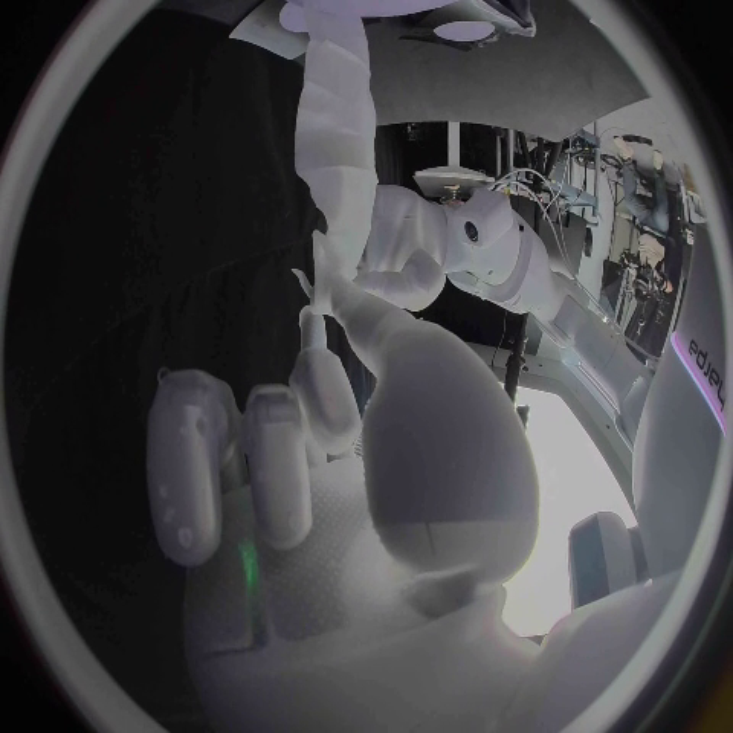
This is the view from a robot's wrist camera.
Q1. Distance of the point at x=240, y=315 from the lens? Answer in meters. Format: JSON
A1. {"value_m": 0.560}

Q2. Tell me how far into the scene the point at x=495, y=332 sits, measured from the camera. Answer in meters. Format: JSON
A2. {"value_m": 2.450}

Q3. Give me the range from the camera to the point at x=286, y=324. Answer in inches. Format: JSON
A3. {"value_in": 30.3}

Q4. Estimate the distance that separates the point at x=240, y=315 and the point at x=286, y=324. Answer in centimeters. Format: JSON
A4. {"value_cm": 22.4}

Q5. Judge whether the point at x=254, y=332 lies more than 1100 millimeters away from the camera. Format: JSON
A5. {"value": false}

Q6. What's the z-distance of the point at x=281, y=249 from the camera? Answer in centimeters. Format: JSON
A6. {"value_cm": 68.0}

